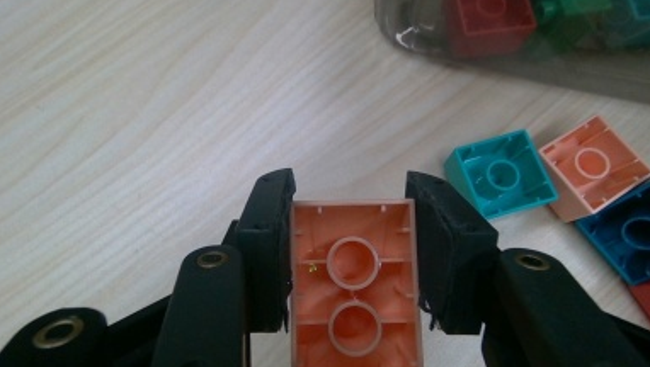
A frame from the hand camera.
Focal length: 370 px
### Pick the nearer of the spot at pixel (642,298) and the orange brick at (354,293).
the orange brick at (354,293)

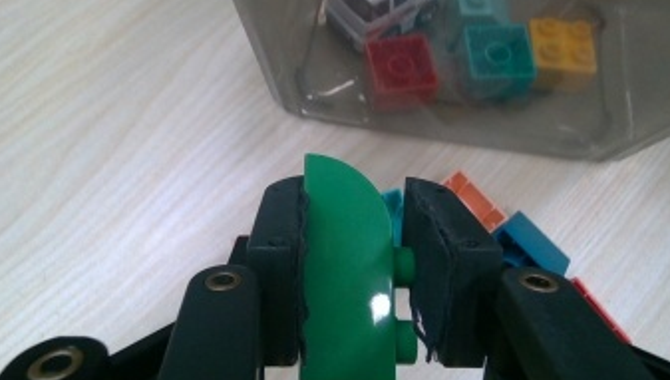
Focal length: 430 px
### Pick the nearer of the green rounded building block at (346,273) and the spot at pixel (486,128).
the green rounded building block at (346,273)

